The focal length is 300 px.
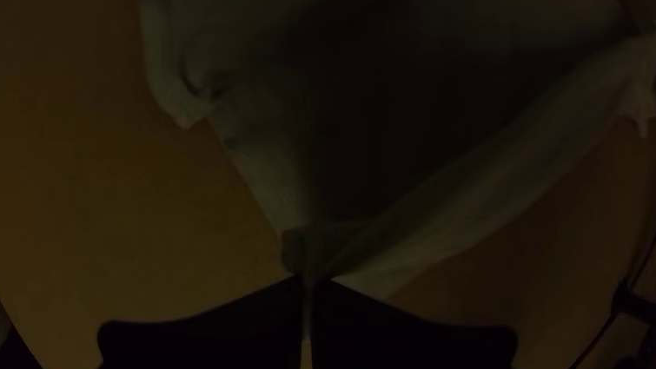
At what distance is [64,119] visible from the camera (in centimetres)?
14.8

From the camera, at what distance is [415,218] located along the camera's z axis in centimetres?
15.6

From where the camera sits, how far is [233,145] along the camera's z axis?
0.516 feet

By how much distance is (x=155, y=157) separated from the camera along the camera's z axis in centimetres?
16.1

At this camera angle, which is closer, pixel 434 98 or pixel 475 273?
pixel 434 98

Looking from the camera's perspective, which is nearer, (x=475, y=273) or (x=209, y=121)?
(x=209, y=121)

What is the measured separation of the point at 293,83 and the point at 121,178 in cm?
12.2

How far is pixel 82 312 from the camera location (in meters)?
0.15

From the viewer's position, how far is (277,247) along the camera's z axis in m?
0.17

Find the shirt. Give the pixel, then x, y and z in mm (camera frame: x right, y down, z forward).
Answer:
(466, 190), at (79, 3, 160)

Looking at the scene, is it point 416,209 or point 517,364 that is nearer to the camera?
point 416,209

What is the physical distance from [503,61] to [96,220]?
0.29 m

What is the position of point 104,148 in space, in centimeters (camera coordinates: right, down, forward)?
(-14.4, -2.6, 15.5)

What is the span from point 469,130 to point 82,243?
265mm

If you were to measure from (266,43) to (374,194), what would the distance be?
100mm

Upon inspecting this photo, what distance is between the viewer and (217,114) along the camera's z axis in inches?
5.88

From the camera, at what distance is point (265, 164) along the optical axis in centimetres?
15.3

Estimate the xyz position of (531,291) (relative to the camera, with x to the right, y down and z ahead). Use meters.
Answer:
(0.178, 0.088, 0.205)
